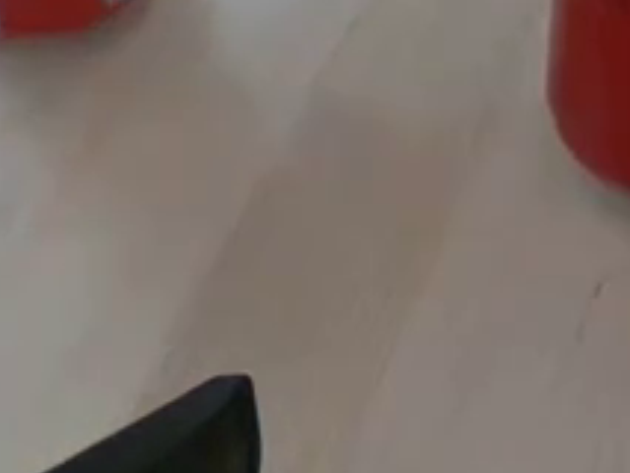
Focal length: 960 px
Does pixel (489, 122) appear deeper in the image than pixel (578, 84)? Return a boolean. true
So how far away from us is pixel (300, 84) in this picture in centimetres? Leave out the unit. 24.6
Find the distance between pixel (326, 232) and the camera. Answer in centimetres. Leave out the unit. 22.1
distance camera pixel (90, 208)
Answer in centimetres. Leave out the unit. 23.6
